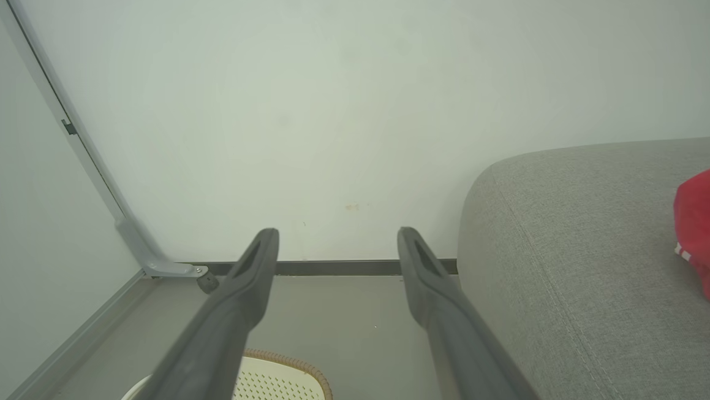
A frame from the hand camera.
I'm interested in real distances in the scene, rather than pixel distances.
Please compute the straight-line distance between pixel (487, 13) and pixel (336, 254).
0.570m

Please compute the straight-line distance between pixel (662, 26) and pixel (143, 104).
0.944m

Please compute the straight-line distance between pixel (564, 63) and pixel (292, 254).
0.687m

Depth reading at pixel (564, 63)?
0.491m

